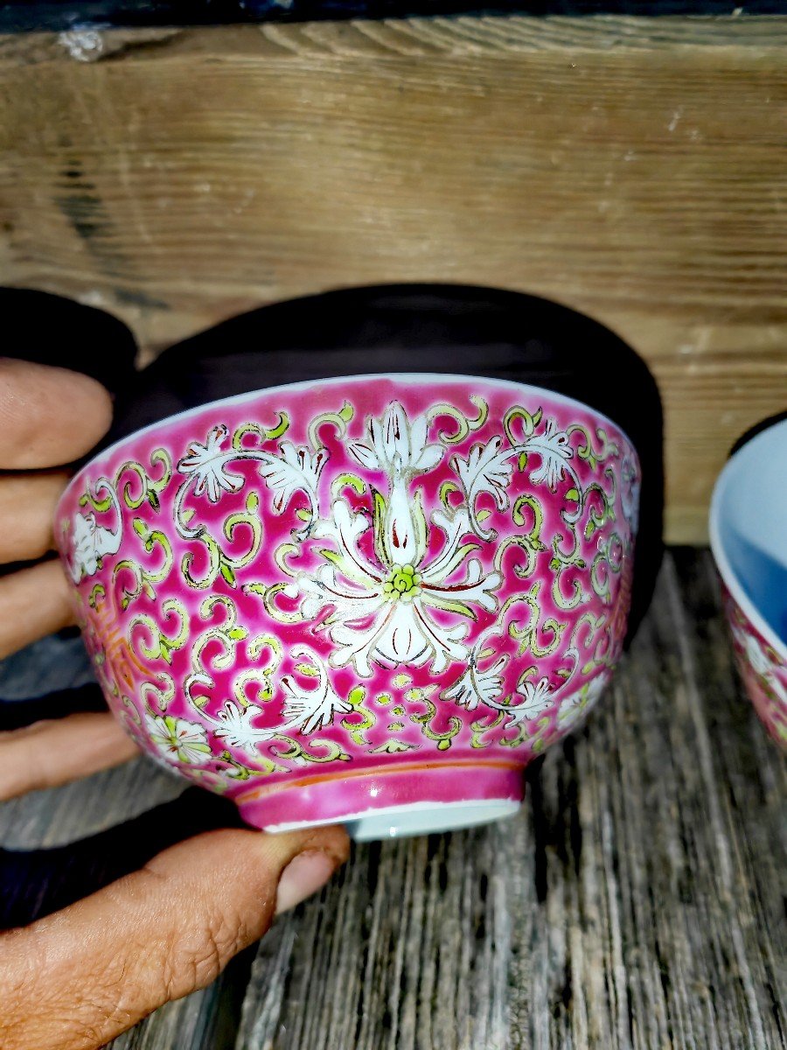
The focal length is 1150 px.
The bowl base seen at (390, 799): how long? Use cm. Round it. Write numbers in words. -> five centimetres
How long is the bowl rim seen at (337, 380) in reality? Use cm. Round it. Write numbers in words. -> ten centimetres
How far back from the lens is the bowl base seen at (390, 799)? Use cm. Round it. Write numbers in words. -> twenty-two centimetres
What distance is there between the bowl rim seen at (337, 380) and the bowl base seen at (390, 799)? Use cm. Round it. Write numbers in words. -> eight centimetres
